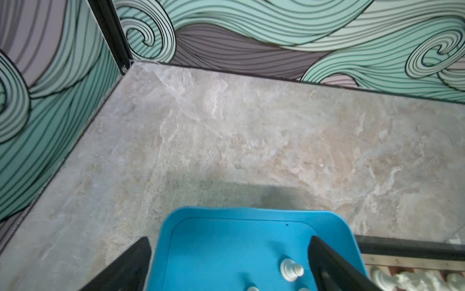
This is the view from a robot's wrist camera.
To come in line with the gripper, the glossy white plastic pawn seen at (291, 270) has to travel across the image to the left.
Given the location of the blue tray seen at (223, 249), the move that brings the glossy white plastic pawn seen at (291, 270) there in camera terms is 7.3 centimeters to the left, 1.4 centimeters up and 1.4 centimeters forward.
